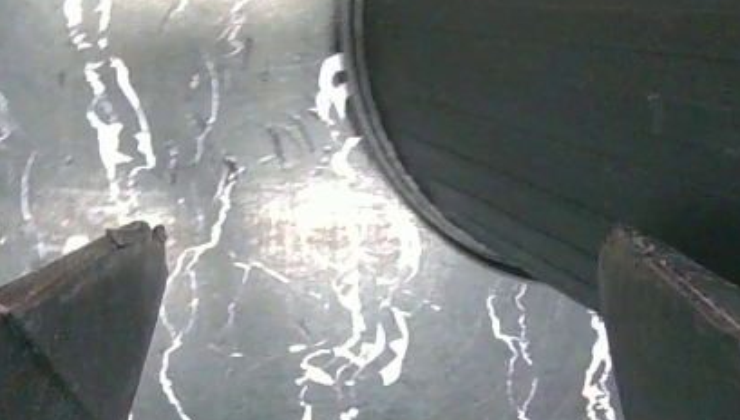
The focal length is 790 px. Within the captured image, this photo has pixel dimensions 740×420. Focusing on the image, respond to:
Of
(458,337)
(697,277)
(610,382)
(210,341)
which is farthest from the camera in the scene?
(610,382)

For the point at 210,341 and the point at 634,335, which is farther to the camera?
the point at 210,341

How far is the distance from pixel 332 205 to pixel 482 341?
98 mm

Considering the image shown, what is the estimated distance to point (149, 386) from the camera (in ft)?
1.10

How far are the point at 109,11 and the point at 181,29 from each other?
1.05 inches

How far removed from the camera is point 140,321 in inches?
5.54

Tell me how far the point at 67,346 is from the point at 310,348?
0.790 ft

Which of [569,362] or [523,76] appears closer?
[523,76]

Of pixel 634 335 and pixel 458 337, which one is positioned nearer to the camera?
pixel 634 335

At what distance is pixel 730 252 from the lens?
0.440 feet

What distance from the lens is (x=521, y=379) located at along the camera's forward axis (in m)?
0.38

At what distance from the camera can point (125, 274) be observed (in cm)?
13.3

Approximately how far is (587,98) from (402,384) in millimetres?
220

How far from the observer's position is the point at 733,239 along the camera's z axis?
133 millimetres

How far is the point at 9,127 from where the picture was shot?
0.30 metres

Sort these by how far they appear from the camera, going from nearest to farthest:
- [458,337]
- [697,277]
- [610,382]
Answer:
[697,277]
[458,337]
[610,382]

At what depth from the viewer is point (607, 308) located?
0.465ft

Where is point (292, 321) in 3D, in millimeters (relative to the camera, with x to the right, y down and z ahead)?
(-33, 47, 343)

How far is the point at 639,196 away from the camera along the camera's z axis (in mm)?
158

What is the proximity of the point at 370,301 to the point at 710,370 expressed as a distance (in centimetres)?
26.0

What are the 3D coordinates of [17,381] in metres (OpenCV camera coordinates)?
(-0.042, 0.020, 0.099)

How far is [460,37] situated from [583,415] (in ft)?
0.77

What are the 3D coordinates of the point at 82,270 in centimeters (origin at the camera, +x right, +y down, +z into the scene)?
(-4.2, 0.9, 11.8)
